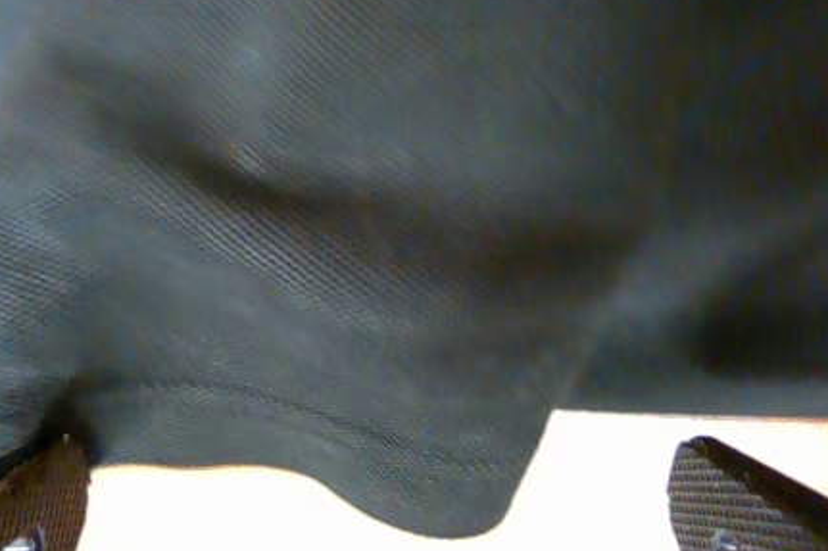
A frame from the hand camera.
In the end effector frame, what up/down move lines me up with the black fabric located at <364, 175>? up: 4.3 cm
How far must the jaws travel forward to reach the level of the black fabric located at <364, 175>? 1.0 cm
